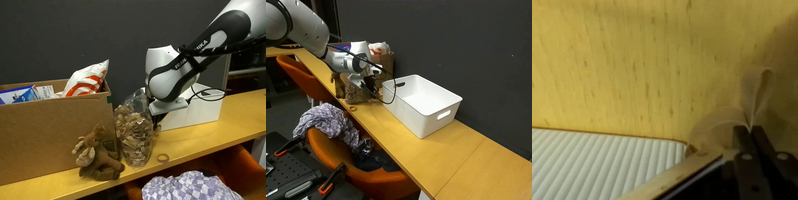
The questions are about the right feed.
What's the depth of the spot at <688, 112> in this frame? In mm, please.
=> About 217 millimeters.
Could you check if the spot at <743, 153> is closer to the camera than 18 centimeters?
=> Yes.
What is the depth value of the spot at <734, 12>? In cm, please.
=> About 17.5 centimeters.
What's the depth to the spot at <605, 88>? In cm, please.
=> About 21.7 centimeters.
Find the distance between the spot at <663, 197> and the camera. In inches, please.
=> About 3.7 inches.
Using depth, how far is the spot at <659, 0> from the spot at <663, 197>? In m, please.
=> About 0.126 meters.
